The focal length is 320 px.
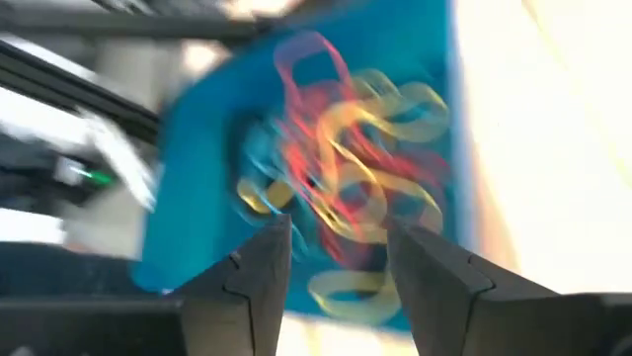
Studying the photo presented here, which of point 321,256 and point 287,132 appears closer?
point 321,256

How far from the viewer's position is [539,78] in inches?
7.58

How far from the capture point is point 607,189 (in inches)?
6.16

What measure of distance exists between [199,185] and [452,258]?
0.888 ft

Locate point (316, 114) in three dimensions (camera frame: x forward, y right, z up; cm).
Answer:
(27.1, 0.1, 5.3)

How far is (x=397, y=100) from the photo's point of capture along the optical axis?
23.8 cm

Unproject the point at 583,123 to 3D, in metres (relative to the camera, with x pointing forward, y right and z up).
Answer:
(0.171, 0.145, 0.029)

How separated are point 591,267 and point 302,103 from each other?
0.22 m

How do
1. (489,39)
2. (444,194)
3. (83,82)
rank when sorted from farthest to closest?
1. (83,82)
2. (489,39)
3. (444,194)

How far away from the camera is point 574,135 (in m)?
0.17

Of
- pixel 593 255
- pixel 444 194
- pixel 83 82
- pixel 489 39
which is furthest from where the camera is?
pixel 83 82

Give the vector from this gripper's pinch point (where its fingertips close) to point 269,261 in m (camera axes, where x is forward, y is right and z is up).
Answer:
(-0.037, -0.021, 0.000)

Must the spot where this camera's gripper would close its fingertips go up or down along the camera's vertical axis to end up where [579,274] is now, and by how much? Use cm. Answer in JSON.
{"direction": "down", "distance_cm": 2.8}

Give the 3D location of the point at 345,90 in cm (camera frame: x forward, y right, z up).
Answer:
(26.3, 2.5, 7.1)

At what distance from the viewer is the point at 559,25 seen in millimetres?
195

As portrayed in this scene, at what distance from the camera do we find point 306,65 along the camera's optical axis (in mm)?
262

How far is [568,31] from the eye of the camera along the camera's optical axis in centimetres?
19.1

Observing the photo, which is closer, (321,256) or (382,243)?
(382,243)

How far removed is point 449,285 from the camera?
68 mm

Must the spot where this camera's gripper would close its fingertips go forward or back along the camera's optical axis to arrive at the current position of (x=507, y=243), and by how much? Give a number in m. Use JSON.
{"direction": "forward", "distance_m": 0.066}

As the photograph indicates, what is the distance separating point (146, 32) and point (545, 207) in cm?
32.1

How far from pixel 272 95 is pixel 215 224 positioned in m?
0.14

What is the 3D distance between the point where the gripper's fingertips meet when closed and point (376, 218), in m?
0.12

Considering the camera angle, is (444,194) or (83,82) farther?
(83,82)

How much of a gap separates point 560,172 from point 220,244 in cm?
27.2

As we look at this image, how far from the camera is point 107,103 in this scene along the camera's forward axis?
333 millimetres

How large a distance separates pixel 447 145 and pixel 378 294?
0.344 feet
